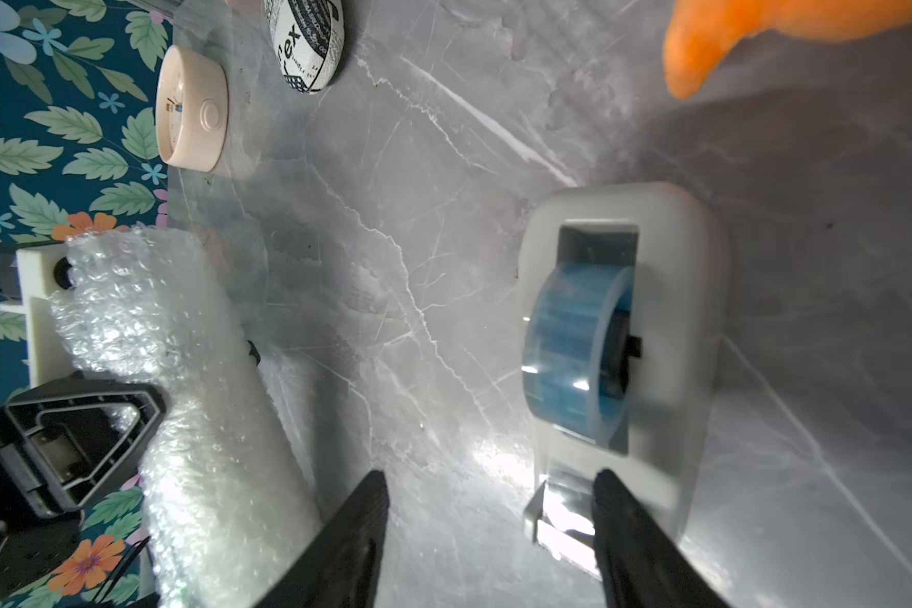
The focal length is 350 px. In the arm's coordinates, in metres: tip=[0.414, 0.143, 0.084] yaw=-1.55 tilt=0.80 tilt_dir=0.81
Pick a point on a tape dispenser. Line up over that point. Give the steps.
Tape dispenser: at (664, 334)
Where the gripper would land: (541, 448)
Gap right in the picture ≈ 0.043 m
Gap up in the picture ≈ 0.041 m
Picture right, in the arm's axes = (cos(yaw), sin(yaw)) = (cos(-1.55), sin(-1.55)) = (0.021, -1.000)
Picture up, in the arm's axes = (-sin(yaw), cos(yaw)) = (1.000, 0.021)
Move = gap right × picture right + gap up × picture up = 0.043 × (0.021, -1.000) + 0.041 × (1.000, 0.021) = (0.042, -0.042) m
Goal = tip + move = (0.414, 0.143) + (0.042, -0.042) = (0.456, 0.101) m
Length of the move = √(0.042² + (-0.042)²) = 0.059 m
Lined up to begin with (within 0.02 m)? 0.059 ≥ 0.02, so no
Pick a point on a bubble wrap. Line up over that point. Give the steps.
Bubble wrap: at (210, 419)
Where the gripper would land: (541, 448)
Gap right in the picture ≈ -0.182 m
Gap up in the picture ≈ -0.010 m, ignoring height (the point only appears above the landing spot because of the viewpoint)
Picture right, in the arm's axes = (cos(yaw), sin(yaw)) = (cos(-1.55), sin(-1.55)) = (0.021, -1.000)
Picture up, in the arm's axes = (-sin(yaw), cos(yaw)) = (1.000, 0.021)
Move = gap right × picture right + gap up × picture up = -0.182 × (0.021, -1.000) + (-0.010) × (1.000, 0.021) = (-0.014, 0.182) m
Goal = tip + move = (0.414, 0.143) + (-0.014, 0.182) = (0.400, 0.325) m
Length of the move = √((-0.014)² + 0.182²) = 0.183 m
Lined up to begin with (within 0.02 m)? 0.183 ≥ 0.02, so no
